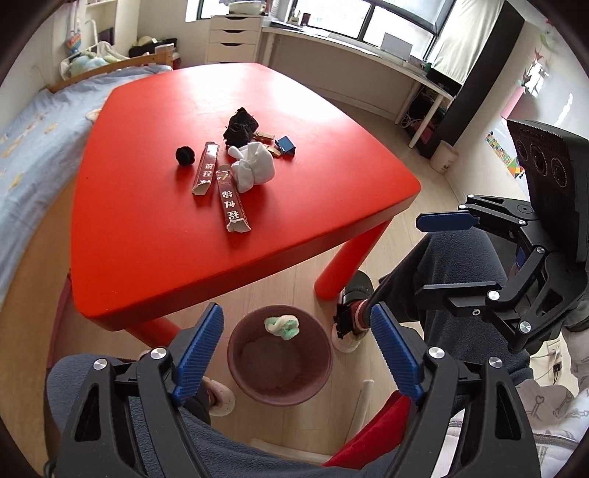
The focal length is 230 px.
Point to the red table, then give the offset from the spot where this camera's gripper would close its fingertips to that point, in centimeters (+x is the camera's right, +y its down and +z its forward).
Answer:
(147, 239), offset (-14.3, -4.4, 5.3)

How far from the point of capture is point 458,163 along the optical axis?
4.472 ft

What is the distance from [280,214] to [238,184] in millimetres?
55

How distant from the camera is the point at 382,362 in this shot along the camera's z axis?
631 mm

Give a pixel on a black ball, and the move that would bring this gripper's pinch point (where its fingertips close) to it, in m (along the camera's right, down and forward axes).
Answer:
(184,155), offset (-0.133, -0.145, 0.098)

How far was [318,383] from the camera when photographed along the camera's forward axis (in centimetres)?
39.8

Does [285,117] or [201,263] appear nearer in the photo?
[201,263]

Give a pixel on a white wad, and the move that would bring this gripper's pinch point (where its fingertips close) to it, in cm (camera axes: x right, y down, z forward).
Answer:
[254,169], offset (-4.3, -11.6, 8.9)

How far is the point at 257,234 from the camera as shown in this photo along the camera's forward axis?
21.5cm

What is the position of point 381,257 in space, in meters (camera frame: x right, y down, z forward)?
(0.343, 0.036, 0.878)

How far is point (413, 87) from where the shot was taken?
4.844 feet

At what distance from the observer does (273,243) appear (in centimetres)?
21.3

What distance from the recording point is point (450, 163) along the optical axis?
4.559 ft

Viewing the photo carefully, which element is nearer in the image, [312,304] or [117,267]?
[117,267]

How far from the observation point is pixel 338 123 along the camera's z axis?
0.40 meters

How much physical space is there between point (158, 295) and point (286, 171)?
205 millimetres

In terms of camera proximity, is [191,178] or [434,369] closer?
[434,369]

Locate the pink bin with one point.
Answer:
[239, 371]

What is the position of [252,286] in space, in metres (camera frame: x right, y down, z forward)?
(-0.138, 0.117, 0.681)

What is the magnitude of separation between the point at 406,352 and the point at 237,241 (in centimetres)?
17.0

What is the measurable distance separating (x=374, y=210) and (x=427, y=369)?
234 mm
